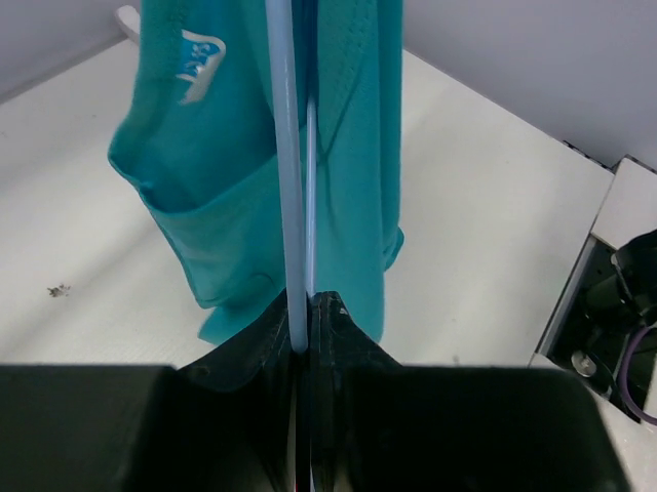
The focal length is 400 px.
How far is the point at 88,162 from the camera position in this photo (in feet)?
1.58

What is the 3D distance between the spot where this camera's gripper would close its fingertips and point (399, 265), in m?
0.34

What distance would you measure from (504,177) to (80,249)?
1.798 feet

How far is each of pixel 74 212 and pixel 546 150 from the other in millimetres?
652

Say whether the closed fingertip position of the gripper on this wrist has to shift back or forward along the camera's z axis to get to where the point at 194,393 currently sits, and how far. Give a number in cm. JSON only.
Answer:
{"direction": "back", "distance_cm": 10.8}

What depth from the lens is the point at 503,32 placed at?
23.85 inches

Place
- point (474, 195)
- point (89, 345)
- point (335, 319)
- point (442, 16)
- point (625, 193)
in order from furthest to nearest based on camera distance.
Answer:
point (442, 16) → point (625, 193) → point (474, 195) → point (89, 345) → point (335, 319)

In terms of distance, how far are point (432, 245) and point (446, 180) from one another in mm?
109

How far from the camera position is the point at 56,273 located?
0.41m

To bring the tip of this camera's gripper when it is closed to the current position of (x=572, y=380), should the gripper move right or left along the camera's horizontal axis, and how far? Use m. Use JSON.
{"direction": "right", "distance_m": 0.026}

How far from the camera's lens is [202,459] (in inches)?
1.79

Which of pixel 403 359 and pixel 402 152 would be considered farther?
pixel 402 152

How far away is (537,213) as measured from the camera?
0.55 m

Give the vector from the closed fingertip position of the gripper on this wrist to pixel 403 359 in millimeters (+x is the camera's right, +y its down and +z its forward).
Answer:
(90, 97, 276)

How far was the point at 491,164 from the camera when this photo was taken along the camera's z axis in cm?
57.7

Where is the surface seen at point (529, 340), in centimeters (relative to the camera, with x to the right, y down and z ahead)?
(23.4, 10.2, 45.6)

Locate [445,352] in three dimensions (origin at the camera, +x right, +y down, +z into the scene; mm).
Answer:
(131, 109, 436)

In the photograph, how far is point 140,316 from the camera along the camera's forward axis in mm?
407

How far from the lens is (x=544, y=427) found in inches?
1.22

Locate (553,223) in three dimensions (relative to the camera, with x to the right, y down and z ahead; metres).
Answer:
(0.312, -0.038, 0.542)

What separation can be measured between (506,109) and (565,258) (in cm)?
30.3

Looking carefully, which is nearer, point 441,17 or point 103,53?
point 103,53

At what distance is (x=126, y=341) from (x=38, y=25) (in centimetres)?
43.8

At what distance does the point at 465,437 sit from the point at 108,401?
2.8 centimetres

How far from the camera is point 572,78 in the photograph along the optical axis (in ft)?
1.94

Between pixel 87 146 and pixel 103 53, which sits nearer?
pixel 87 146

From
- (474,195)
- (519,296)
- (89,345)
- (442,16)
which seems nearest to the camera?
(89,345)
